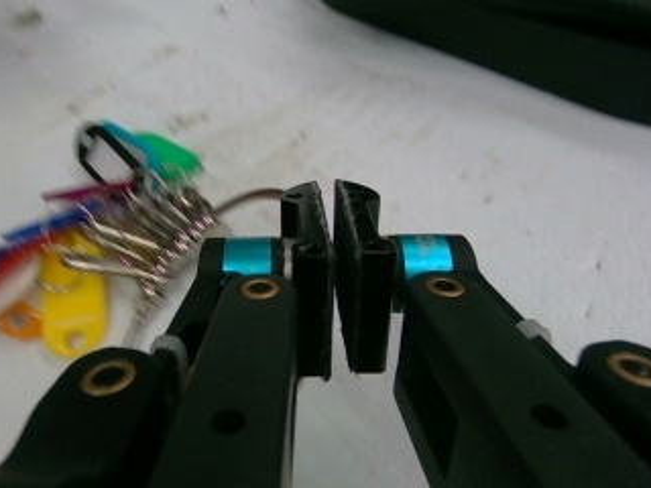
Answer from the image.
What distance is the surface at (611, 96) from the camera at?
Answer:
~18.8 centimetres.
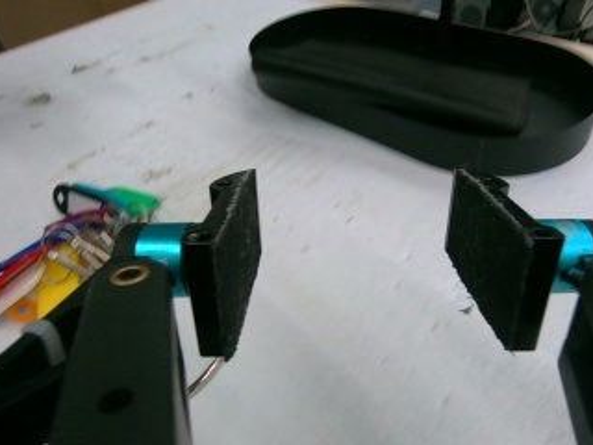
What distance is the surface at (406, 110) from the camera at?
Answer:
~25.2 centimetres.
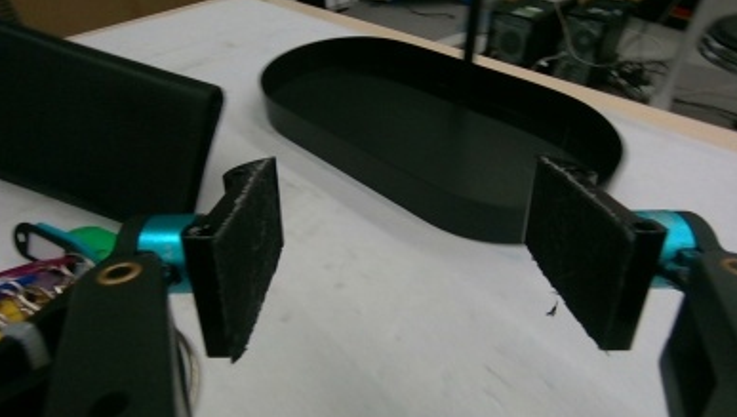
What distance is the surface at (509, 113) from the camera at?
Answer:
~34.1 centimetres.
